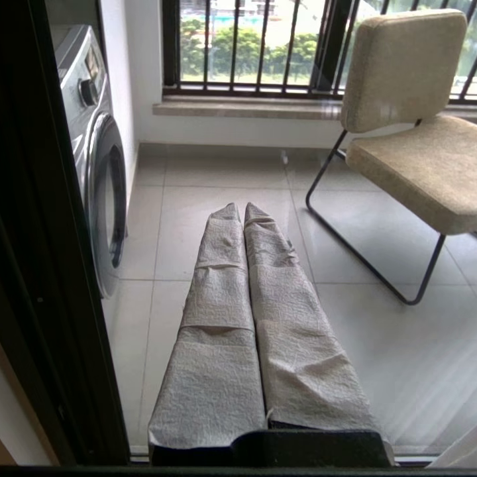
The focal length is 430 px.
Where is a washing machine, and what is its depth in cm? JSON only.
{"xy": [81, 70], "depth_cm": 93.1}
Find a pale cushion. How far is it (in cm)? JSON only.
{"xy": [464, 176], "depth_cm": 140.4}
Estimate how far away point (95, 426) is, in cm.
85.0
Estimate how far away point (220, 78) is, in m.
1.962
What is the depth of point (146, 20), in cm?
169.1
